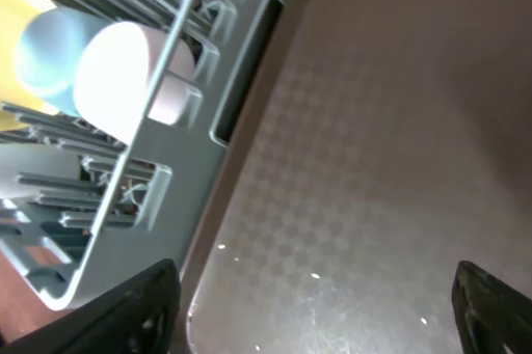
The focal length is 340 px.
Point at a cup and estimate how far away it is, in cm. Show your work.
Location: (57, 36)
Opposite edges: (41, 98), (72, 8)
Size in the image = √((72 − 41)² + (98 − 8)²) = 95 px
True size ≈ 9.7 cm
Distance = focal length × true size ÷ size in the image = 340 × 9.7 ÷ 95 = 34.7 cm
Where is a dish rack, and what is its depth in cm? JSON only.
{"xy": [103, 254], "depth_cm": 25.9}
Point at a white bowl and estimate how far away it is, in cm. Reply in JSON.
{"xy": [122, 53], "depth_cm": 29.0}
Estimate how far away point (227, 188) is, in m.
0.32
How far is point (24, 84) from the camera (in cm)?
34.6
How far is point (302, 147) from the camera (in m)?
0.29
